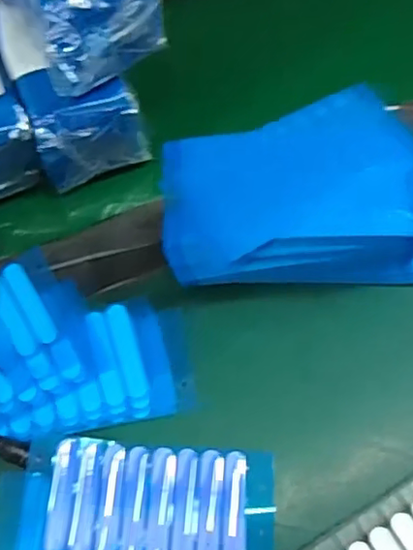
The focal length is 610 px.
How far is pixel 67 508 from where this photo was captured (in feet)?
0.947

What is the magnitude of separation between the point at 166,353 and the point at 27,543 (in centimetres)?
11.3

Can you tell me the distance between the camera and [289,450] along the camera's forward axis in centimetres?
32.1

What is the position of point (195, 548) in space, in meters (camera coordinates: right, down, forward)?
(-0.005, 0.130, 0.289)

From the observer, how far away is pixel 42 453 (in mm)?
295

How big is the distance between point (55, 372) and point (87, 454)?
4.4 centimetres

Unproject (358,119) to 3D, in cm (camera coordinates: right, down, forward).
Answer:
(7.6, -7.8, 30.9)

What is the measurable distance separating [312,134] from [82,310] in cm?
15.0

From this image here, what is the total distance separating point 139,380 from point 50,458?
0.057 m

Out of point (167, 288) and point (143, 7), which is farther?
point (167, 288)

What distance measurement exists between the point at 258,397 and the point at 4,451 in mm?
131

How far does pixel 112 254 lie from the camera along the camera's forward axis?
347mm

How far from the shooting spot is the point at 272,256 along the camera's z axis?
296mm

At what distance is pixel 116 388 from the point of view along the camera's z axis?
1.011ft

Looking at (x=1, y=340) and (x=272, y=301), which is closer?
(x=1, y=340)

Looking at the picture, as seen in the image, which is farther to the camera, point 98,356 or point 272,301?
point 272,301

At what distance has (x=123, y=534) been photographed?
0.291 m

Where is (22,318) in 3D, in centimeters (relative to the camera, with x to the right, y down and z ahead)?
(-9.6, 2.3, 31.5)

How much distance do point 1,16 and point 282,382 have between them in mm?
267

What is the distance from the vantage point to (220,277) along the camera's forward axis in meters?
0.305

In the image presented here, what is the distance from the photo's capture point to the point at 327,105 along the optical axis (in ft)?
1.030
